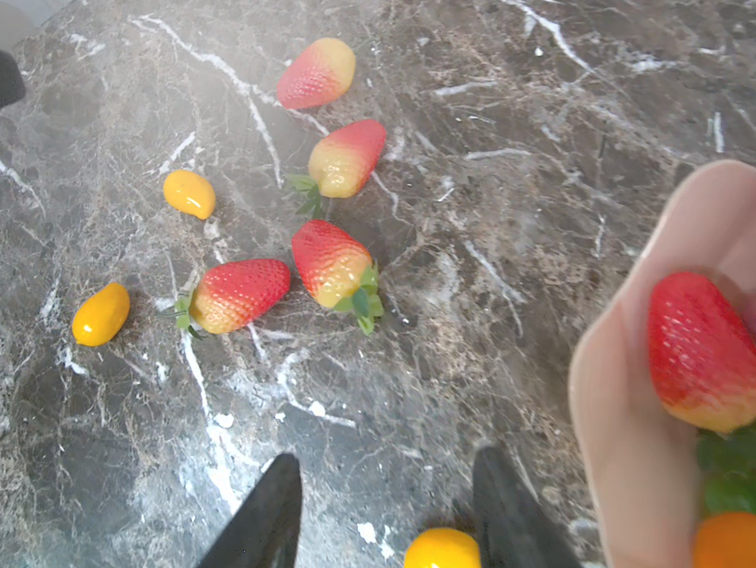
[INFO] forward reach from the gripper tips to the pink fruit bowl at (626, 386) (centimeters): 6.6
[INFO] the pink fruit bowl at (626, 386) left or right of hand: right
